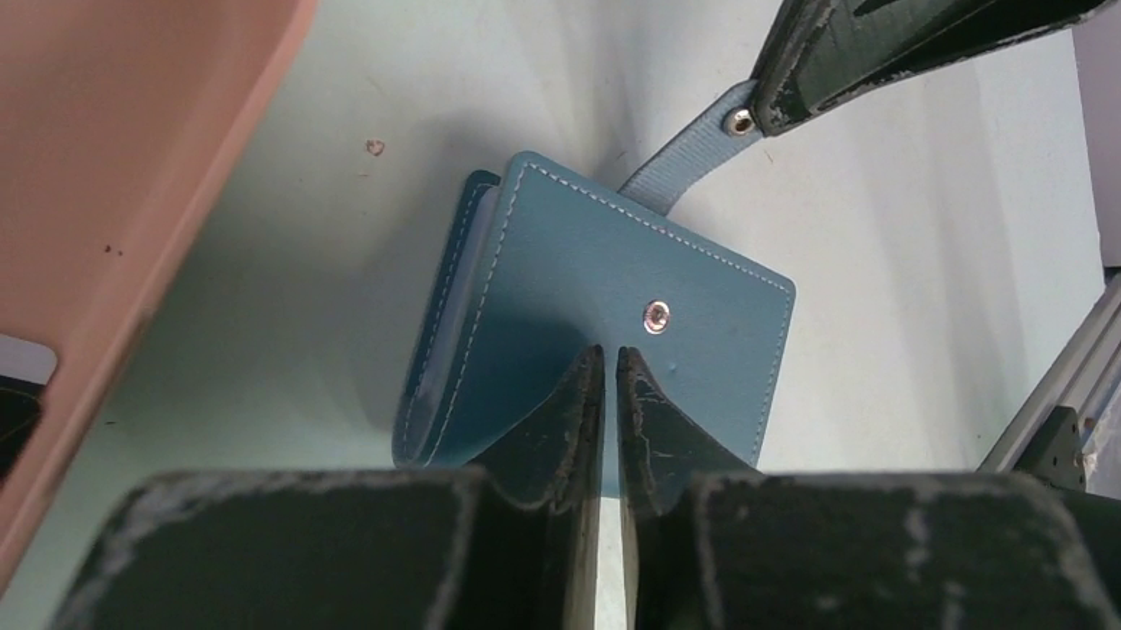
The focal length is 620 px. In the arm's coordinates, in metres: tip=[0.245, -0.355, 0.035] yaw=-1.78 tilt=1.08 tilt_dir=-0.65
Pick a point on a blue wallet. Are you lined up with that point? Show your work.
Blue wallet: at (607, 298)
Going straight down, the gripper lands at: (546, 353)
Offset right in the picture ≈ 0.001 m
Offset up in the picture ≈ 0.015 m
Picture right, in the arm's axes = (cos(yaw), sin(yaw)) = (cos(-1.78), sin(-1.78)) = (-0.208, -0.978)
Picture up, in the arm's axes = (-sin(yaw), cos(yaw)) = (0.978, -0.208)
Move = offset right × picture right + offset up × picture up = 0.001 × (-0.208, -0.978) + 0.015 × (0.978, -0.208) = (0.014, -0.004) m
New position = tip + move = (0.245, -0.355) + (0.014, -0.004) = (0.259, -0.359) m
Distance to move = √(0.014² + (-0.004)²) = 0.015 m
Lined up (within 0.02 m)? 0.015 < 0.02, so yes
